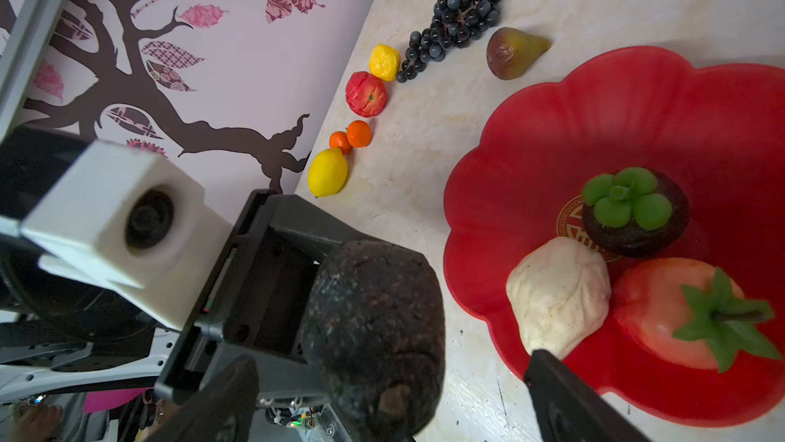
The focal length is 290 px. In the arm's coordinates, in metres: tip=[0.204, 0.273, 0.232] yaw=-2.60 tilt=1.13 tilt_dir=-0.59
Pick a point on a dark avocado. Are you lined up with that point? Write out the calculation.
Dark avocado: at (375, 315)
Spot straight below the gripper: (394, 371)
Gap right in the image ≈ 0.005 m (measured in the arm's xy plane; from this camera angle, the point appears left of the landing spot)
Gap up in the image ≈ 0.014 m
Image right, in the arm's axes = (cos(yaw), sin(yaw)) = (cos(-2.60), sin(-2.60)) = (-0.857, -0.516)
Image up, in the arm's axes = (-sin(yaw), cos(yaw)) = (0.516, -0.857)
Move = gap right × image right + gap up × image up = 0.005 × (-0.857, -0.516) + 0.014 × (0.516, -0.857) = (0.003, -0.015) m
Target = tip + move = (0.204, 0.273) + (0.003, -0.015) = (0.207, 0.258) m
Length of the move = √(0.003² + (-0.015)²) = 0.015 m
Lined up (within 0.02 m)? 0.015 < 0.02, so yes
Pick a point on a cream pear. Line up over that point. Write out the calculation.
Cream pear: at (558, 297)
Spot straight below the gripper: (394, 371)
Gap right in the image ≈ 0.017 m
Gap up in the image ≈ 0.044 m
Image right, in the arm's axes = (cos(yaw), sin(yaw)) = (cos(-2.60), sin(-2.60)) = (-0.857, -0.516)
Image up, in the arm's axes = (-sin(yaw), cos(yaw)) = (0.516, -0.857)
Move = gap right × image right + gap up × image up = 0.017 × (-0.857, -0.516) + 0.044 × (0.516, -0.857) = (0.008, -0.046) m
Target = tip + move = (0.204, 0.273) + (0.008, -0.046) = (0.212, 0.227) m
Length of the move = √(0.008² + (-0.046)²) = 0.047 m
Lined up already (within 0.02 m)? 0.047 ≥ 0.02, so no
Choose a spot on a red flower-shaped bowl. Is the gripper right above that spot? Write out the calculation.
Red flower-shaped bowl: at (551, 143)
Spot straight below the gripper: (394, 371)
Gap right in the image ≈ 0.033 m
Gap up in the image ≈ 0.189 m
Image right, in the arm's axes = (cos(yaw), sin(yaw)) = (cos(-2.60), sin(-2.60)) = (-0.857, -0.516)
Image up, in the arm's axes = (-sin(yaw), cos(yaw)) = (0.516, -0.857)
Move = gap right × image right + gap up × image up = 0.033 × (-0.857, -0.516) + 0.189 × (0.516, -0.857) = (0.069, -0.179) m
Target = tip + move = (0.204, 0.273) + (0.069, -0.179) = (0.273, 0.094) m
Length of the move = √(0.069² + (-0.179)²) = 0.192 m
Lined up (within 0.02 m)? 0.192 ≥ 0.02, so no
